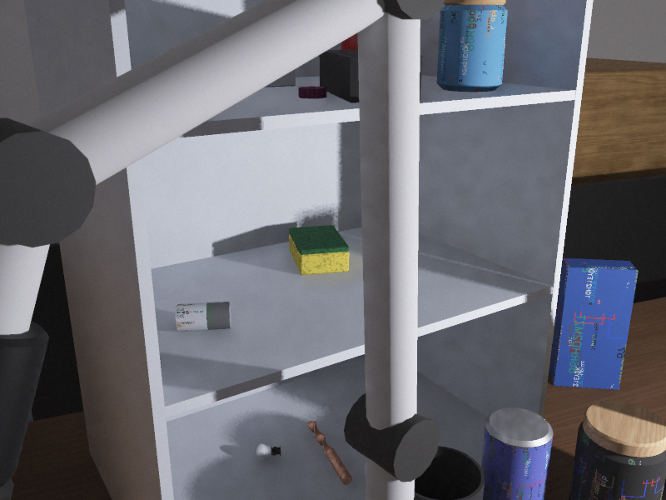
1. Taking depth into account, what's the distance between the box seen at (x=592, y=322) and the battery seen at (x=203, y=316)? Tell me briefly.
Looks like 57.2 cm.
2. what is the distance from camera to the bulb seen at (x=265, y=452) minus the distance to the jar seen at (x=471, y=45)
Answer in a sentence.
It's 14.4 cm farther away.
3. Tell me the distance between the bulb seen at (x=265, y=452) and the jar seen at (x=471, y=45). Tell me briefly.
Best guess: 50.4 cm.
